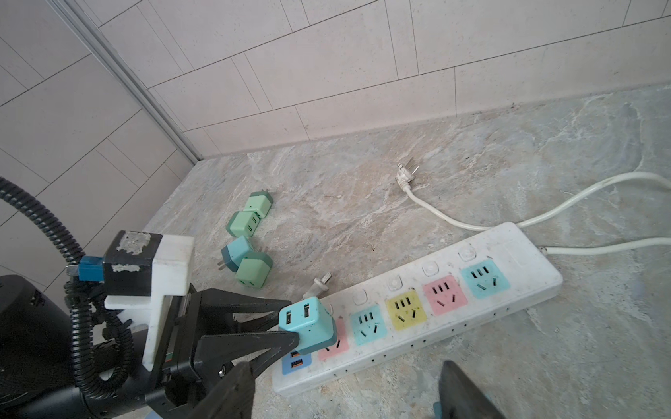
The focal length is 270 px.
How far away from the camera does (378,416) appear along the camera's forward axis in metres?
0.25

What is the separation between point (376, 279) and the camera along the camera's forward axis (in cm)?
31.6

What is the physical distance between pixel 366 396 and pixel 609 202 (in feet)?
1.12

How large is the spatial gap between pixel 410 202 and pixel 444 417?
1.136ft

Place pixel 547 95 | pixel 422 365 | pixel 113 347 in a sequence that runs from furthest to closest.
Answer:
pixel 547 95 → pixel 422 365 → pixel 113 347

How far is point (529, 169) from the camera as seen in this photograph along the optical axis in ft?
1.22

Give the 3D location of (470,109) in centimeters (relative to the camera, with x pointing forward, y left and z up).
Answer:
(49.5, -25.0, 17.2)

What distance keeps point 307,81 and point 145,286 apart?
48.0cm

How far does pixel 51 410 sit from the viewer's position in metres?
0.19

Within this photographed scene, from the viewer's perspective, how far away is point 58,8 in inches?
23.34

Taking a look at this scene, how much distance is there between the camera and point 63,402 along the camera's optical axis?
0.19 metres

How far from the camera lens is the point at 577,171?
1.116ft

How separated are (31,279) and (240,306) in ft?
2.01

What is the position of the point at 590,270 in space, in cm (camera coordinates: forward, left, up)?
(26.5, -26.2, -5.9)

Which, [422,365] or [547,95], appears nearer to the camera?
[422,365]

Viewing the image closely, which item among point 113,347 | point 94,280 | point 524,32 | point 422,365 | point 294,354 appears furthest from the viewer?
point 524,32

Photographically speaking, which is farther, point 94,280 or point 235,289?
point 235,289

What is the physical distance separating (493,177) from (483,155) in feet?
0.17

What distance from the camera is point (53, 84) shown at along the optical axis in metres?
0.59

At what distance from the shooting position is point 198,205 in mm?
656

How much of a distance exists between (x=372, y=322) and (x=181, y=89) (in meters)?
0.69

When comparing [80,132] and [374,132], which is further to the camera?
[80,132]

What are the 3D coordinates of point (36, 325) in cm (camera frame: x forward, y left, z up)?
(18.4, 20.3, -7.4)
